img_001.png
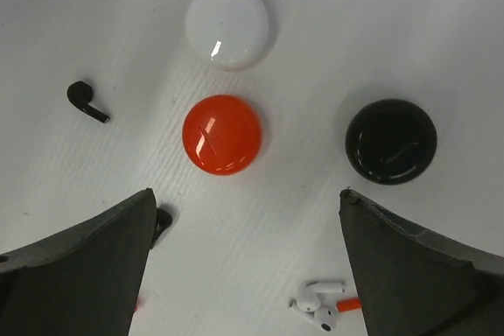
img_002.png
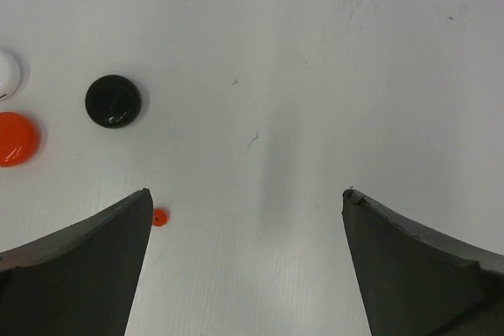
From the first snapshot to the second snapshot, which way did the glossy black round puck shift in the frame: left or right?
left
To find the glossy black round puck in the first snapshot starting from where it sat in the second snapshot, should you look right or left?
right
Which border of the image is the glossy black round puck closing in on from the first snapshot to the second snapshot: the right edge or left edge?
left edge
